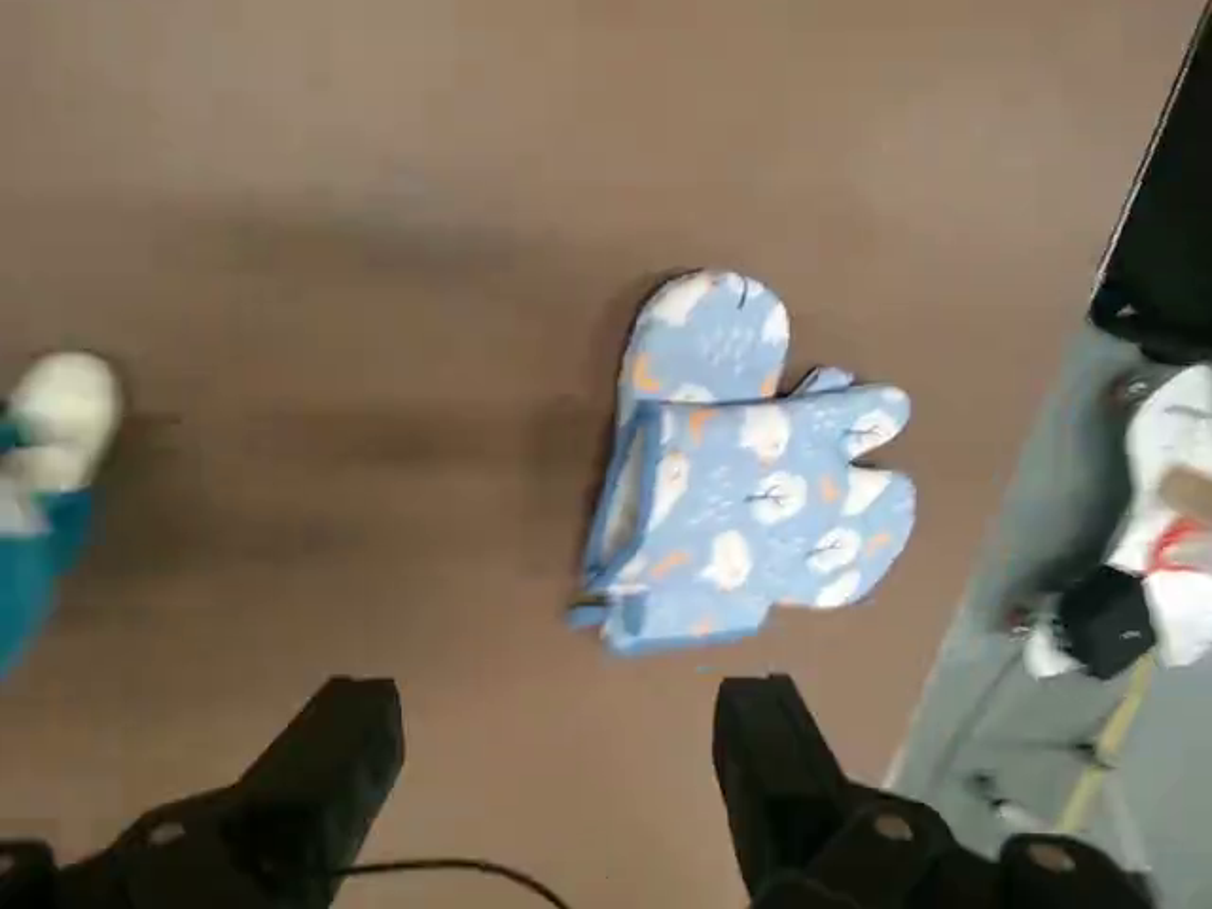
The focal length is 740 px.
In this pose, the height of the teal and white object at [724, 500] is 0.033 meters.
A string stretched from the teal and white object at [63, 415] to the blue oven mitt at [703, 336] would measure 0.321 meters.
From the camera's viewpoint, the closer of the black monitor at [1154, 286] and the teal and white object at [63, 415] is the teal and white object.
